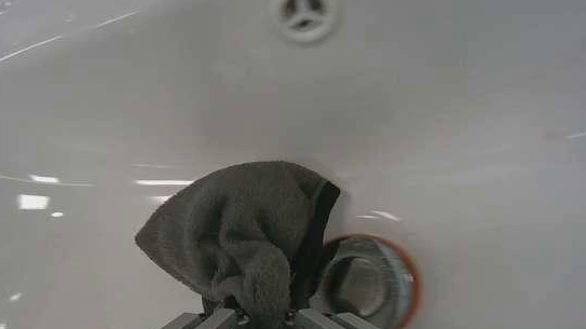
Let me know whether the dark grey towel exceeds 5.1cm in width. yes
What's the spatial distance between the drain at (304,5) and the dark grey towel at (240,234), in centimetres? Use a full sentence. The segment joining the drain at (304,5) and the dark grey towel at (240,234) has a length of 10.8cm.
